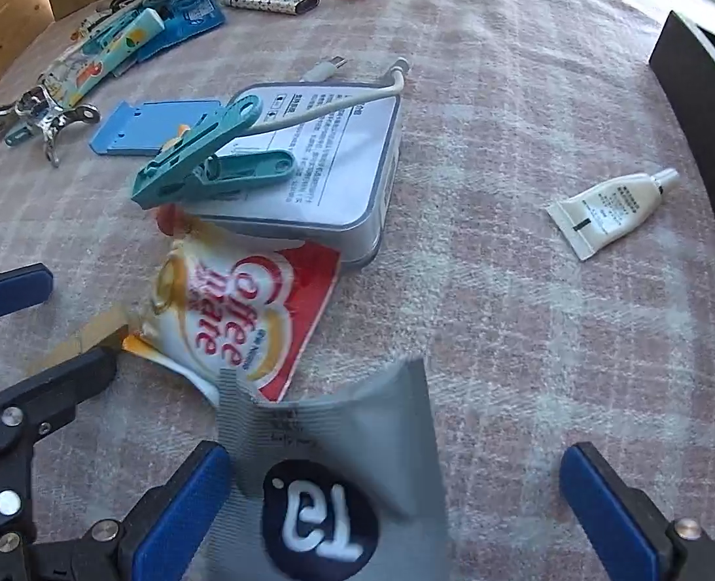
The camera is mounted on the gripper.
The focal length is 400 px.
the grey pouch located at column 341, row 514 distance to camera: 100 millimeters
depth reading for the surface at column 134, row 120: 199 millimeters
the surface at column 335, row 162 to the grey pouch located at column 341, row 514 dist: 113 millimeters
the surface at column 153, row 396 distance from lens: 134 millimeters
